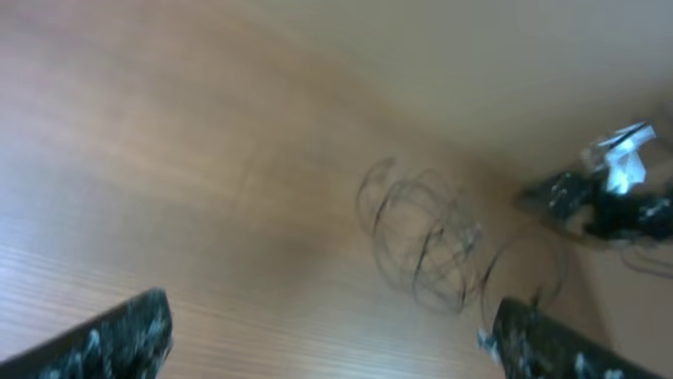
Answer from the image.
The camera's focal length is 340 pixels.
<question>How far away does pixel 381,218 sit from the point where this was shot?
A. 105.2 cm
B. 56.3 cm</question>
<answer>B</answer>
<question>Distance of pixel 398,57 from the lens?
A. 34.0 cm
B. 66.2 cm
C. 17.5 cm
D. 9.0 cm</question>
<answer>B</answer>
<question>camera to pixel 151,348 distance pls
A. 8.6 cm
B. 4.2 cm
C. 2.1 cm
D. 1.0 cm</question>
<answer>A</answer>
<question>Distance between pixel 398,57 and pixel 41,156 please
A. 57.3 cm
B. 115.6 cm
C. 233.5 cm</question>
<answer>A</answer>
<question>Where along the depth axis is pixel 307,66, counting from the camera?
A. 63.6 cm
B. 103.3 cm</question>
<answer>A</answer>
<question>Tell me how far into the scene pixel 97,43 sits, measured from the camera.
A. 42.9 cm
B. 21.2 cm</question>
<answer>A</answer>
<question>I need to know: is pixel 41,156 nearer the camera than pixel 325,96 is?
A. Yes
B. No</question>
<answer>A</answer>
